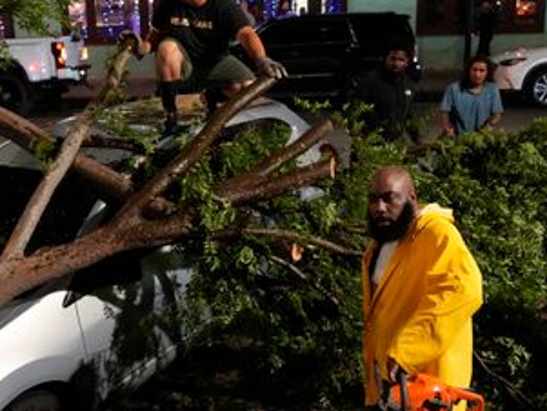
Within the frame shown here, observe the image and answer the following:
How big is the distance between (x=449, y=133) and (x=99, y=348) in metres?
3.82

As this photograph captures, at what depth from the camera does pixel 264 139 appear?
5327mm

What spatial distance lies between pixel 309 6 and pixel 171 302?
15.5 meters

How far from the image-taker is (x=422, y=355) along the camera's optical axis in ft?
10.4

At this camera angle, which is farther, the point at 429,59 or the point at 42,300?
the point at 429,59

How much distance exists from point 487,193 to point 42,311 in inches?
126

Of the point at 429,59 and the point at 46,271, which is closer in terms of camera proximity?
the point at 46,271

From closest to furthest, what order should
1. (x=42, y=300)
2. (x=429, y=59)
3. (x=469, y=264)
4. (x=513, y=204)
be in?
1. (x=469, y=264)
2. (x=42, y=300)
3. (x=513, y=204)
4. (x=429, y=59)

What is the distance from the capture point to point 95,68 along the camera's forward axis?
67.6 feet

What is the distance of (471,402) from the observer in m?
3.32

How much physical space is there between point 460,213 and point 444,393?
8.24ft

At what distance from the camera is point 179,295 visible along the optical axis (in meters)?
4.65

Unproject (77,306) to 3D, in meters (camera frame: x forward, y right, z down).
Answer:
(4.10, -1.10, 0.57)

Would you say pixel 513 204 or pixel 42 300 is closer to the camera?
pixel 42 300

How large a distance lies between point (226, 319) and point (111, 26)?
17.3 m

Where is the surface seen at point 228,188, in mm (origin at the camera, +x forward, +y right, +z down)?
(4718, -291, -102)

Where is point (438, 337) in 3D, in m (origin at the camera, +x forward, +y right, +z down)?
(3.17, 0.68, 0.55)

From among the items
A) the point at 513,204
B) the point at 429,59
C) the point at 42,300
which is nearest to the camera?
the point at 42,300

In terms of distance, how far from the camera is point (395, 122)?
7.31 m

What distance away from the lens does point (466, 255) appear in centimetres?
320

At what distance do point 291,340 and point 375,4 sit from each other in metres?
16.6

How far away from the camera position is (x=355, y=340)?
454 centimetres

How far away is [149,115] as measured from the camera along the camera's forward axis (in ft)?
19.0
